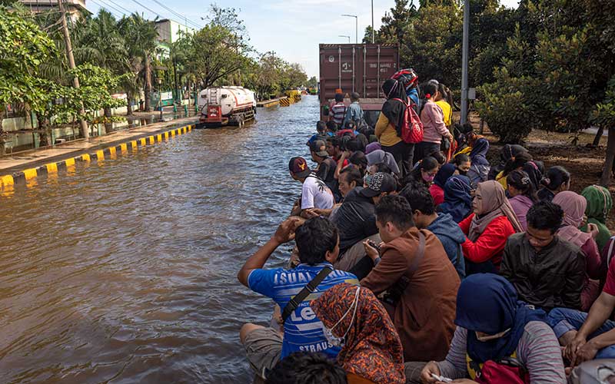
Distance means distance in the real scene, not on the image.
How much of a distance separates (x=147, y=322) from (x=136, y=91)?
30.9m

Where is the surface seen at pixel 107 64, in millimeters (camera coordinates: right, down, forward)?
(-11759, -7516, 27641)

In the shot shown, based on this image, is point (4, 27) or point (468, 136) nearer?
point (468, 136)

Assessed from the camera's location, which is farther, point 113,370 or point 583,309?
point 113,370

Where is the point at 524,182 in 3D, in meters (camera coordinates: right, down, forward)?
(1.97, -0.09, 4.27)

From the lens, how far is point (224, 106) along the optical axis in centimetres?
2794

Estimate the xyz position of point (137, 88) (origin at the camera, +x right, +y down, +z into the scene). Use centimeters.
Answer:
(-1201, -732, 3334)

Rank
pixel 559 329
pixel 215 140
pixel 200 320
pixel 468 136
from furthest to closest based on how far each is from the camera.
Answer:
pixel 215 140 > pixel 468 136 > pixel 200 320 > pixel 559 329

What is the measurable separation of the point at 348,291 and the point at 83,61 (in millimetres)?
26994

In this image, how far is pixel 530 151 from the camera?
44.9 ft

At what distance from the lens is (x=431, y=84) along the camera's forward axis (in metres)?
7.41

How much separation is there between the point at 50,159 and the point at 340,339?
52.4 feet

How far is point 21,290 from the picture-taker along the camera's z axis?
237 inches

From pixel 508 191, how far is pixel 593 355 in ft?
8.28

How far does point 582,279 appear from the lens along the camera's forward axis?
308cm

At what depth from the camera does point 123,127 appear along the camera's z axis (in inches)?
1027

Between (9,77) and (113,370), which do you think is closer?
(113,370)

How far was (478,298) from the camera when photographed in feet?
7.32

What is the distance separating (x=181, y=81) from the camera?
51.0 meters

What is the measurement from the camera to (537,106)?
9.55m

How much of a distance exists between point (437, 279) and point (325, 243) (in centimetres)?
82

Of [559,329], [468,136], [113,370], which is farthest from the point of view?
[468,136]

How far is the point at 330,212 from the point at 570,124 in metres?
6.44
